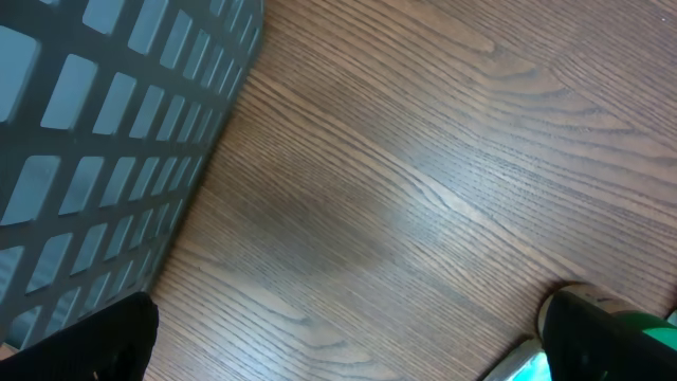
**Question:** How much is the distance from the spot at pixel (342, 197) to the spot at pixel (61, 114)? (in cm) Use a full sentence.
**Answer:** The distance from the spot at pixel (342, 197) to the spot at pixel (61, 114) is 21.0 centimeters.

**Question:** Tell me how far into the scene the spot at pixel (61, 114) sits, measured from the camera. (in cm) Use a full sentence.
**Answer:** Relative to the camera, the spot at pixel (61, 114) sits at a depth of 11.3 centimeters.

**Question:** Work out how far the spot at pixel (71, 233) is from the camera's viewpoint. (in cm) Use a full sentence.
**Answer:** Looking through the camera, the spot at pixel (71, 233) is about 14.7 centimeters away.

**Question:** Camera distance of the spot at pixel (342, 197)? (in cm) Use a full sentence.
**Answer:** The range from the camera to the spot at pixel (342, 197) is 29.9 centimeters.

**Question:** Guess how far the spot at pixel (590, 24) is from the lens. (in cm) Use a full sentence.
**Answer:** Looking through the camera, the spot at pixel (590, 24) is about 27.6 centimeters away.

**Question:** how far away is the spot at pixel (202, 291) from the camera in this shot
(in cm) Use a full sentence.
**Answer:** The spot at pixel (202, 291) has a depth from the camera of 31.3 centimeters.

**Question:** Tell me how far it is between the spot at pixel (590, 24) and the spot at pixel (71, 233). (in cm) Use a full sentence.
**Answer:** From the spot at pixel (590, 24) to the spot at pixel (71, 233) it is 37.7 centimeters.

